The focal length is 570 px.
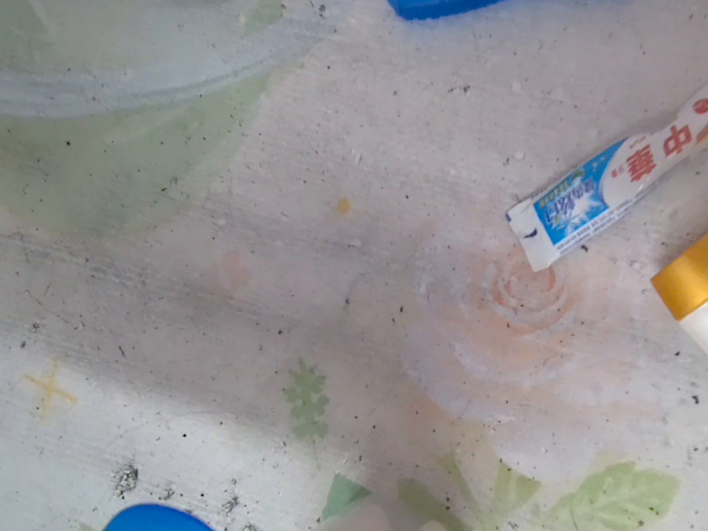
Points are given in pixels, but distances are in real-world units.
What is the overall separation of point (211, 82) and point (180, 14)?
0.106ft

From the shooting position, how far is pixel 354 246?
263 millimetres

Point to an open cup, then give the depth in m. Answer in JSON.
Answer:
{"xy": [63, 37], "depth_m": 0.324}

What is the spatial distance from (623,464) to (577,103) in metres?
0.141

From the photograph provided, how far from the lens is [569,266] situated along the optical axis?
0.227 meters

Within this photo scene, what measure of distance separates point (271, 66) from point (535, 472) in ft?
0.674

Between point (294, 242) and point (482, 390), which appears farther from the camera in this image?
point (294, 242)

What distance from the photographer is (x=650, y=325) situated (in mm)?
213

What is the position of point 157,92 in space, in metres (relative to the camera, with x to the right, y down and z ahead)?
(-0.086, -0.071, 0.304)

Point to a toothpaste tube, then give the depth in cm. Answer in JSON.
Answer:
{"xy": [640, 163], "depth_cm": 20.7}

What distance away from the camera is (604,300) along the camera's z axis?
22.1 centimetres

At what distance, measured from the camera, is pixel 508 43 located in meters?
0.244

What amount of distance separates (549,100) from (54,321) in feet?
0.851

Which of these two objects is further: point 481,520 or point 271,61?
point 271,61

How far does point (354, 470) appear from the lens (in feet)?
0.836

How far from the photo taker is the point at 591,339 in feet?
0.726

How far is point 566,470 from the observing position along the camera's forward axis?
220 millimetres

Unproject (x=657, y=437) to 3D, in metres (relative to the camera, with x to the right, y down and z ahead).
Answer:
(0.126, 0.065, 0.207)

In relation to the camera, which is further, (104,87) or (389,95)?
(104,87)
